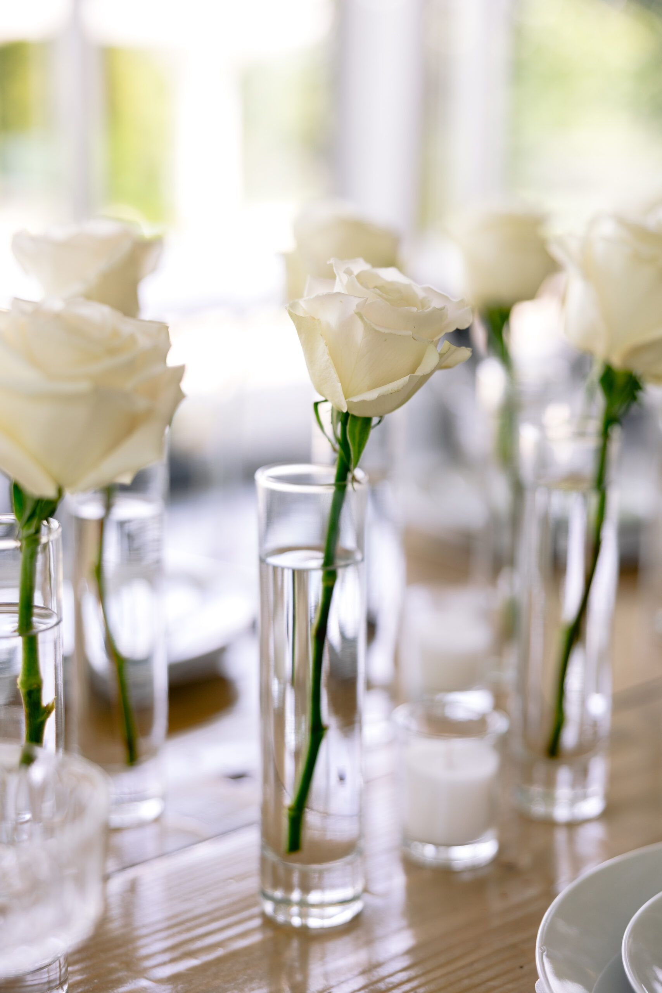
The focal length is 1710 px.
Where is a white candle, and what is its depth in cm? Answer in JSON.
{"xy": [450, 789], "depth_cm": 76.5}
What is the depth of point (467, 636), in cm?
94.0
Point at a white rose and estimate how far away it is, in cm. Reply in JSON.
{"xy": [375, 338], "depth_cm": 62.9}
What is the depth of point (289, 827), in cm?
70.3
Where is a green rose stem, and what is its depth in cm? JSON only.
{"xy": [346, 461], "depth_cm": 67.6}
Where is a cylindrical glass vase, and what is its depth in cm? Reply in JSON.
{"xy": [292, 695], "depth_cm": 69.8}
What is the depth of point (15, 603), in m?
0.64
